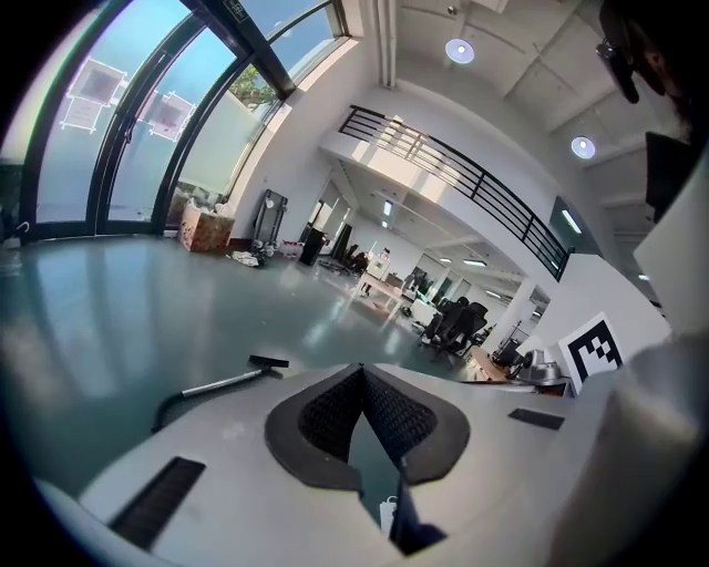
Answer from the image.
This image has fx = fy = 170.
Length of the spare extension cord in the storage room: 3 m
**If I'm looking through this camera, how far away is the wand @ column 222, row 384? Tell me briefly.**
0.66 m or so.

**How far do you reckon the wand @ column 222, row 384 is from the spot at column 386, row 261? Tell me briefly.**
Around 3.47 m, point to point.

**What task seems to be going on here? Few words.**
Unclear, gripper looks empty

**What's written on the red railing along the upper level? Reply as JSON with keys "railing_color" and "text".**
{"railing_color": "black, not red", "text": null}

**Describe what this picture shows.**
A fisheye view from a gripper in a bright, high-ceilinged workspace with a shiny floor, glass doors on the left, and desks and office chairs further back.

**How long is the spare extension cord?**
The spare extension cord is 3 m long.

